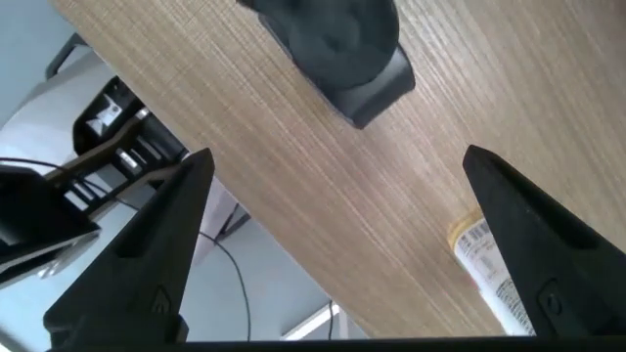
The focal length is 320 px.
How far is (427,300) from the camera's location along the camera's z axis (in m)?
0.254

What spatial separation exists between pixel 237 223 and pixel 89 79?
1.960ft

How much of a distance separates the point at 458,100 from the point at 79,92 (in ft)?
2.422

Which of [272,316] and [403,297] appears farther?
[272,316]

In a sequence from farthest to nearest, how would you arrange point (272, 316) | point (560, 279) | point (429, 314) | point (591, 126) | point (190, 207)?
point (272, 316) > point (429, 314) > point (591, 126) > point (190, 207) > point (560, 279)

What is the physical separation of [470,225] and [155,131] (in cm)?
64.4

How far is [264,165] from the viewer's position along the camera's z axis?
233 millimetres

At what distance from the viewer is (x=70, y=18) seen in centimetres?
21.4

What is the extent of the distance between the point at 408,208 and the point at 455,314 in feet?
0.327

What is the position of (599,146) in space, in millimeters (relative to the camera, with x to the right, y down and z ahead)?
(193, -21, 216)

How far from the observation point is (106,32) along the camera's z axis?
0.215m

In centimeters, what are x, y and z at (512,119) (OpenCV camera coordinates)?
(13.3, -3.8, 21.5)

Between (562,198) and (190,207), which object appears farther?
(562,198)

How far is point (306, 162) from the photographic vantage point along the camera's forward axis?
23.0cm

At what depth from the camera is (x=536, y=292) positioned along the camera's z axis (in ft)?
0.278

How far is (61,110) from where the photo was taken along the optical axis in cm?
66.3

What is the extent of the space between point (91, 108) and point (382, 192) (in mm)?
692

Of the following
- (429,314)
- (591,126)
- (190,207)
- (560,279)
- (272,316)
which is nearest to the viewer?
(560,279)

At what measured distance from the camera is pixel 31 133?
67.0 cm

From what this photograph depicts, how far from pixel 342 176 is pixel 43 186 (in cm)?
55.2

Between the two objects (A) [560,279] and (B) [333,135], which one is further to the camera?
(B) [333,135]

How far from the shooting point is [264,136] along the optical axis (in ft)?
0.747

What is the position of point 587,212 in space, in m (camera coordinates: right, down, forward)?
(0.195, 0.026, 0.229)
